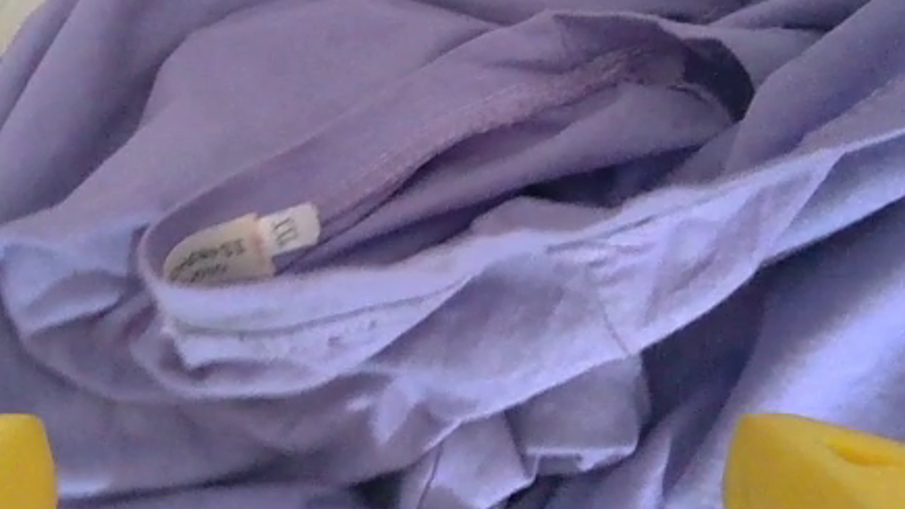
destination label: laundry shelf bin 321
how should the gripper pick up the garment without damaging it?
pinch a loose fold gently

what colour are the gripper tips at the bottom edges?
yellow

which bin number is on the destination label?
bin 321

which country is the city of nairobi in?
nairobi is in kenya.

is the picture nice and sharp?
no, it's rather soft and grainy, so fine details are hard to read.

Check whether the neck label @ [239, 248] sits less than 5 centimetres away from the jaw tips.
No.

